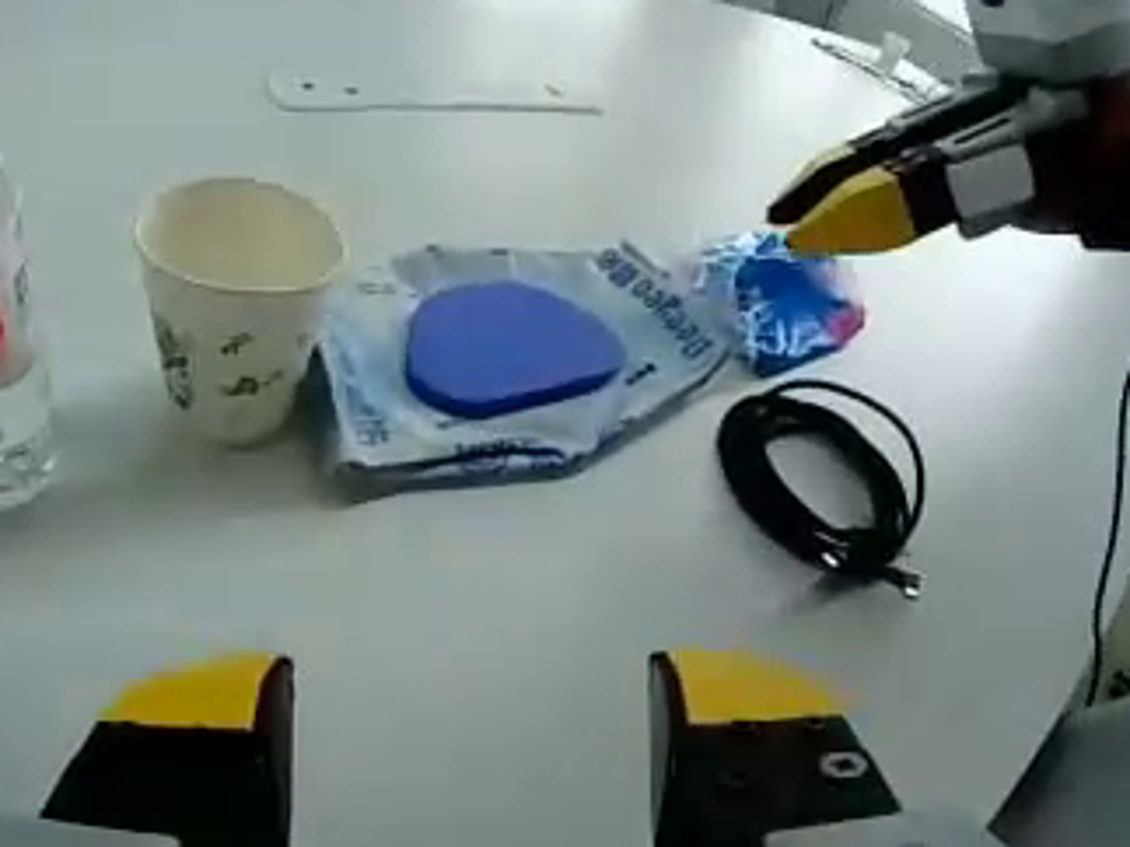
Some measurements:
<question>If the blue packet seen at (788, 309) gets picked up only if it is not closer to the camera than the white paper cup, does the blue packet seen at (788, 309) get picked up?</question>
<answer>yes</answer>
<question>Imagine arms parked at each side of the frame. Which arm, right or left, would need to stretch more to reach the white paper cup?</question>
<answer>right</answer>
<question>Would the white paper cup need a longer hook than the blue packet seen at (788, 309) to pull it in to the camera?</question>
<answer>no</answer>
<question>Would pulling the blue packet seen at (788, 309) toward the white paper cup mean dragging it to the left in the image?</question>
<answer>yes</answer>
